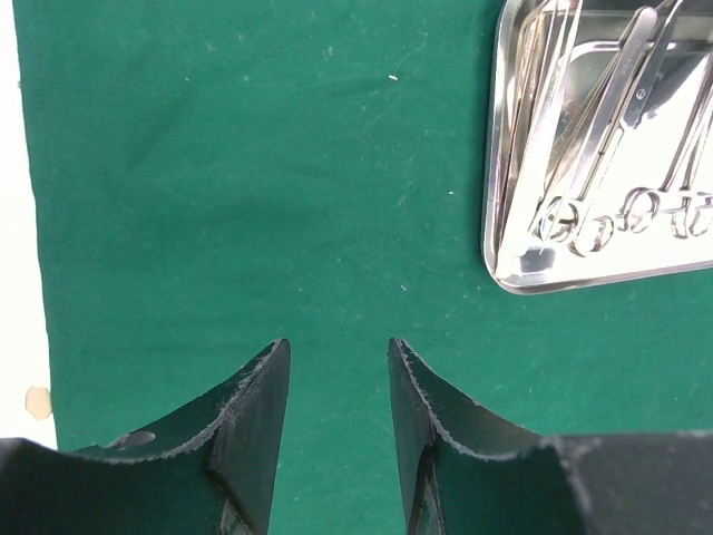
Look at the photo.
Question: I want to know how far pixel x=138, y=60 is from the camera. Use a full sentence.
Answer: The camera sees pixel x=138, y=60 at a depth of 16.9 centimetres.

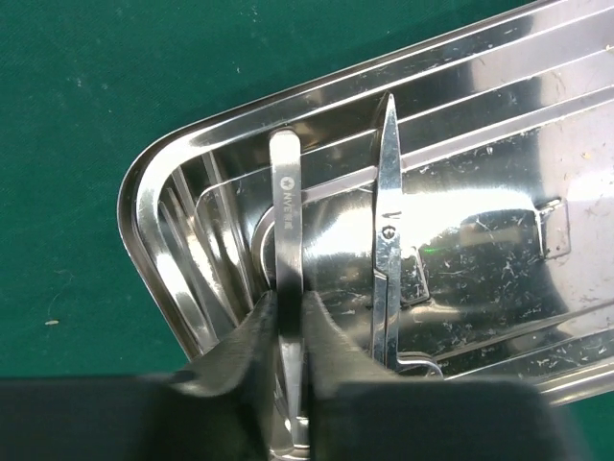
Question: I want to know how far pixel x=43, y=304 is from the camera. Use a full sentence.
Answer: The camera sees pixel x=43, y=304 at a depth of 14.4 centimetres.

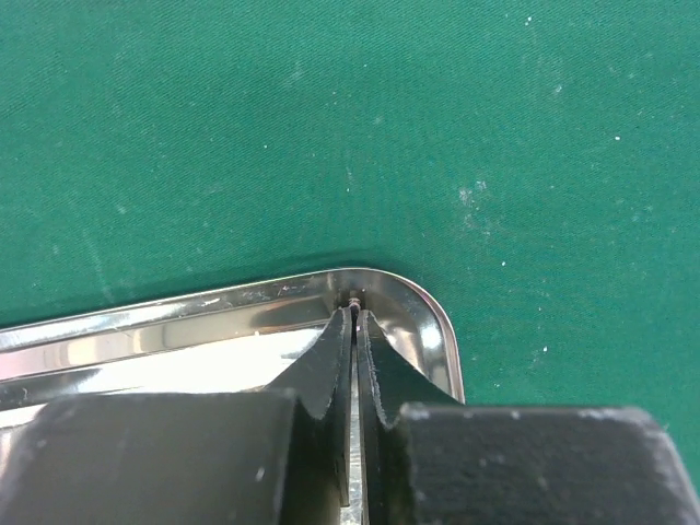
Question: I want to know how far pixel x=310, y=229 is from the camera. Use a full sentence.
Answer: The camera sees pixel x=310, y=229 at a depth of 13.8 centimetres.

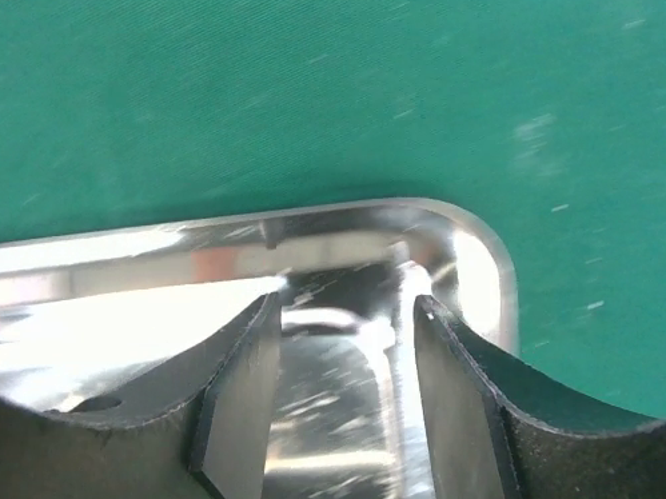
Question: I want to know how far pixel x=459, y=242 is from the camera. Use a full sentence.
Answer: The camera sees pixel x=459, y=242 at a depth of 15.9 centimetres.

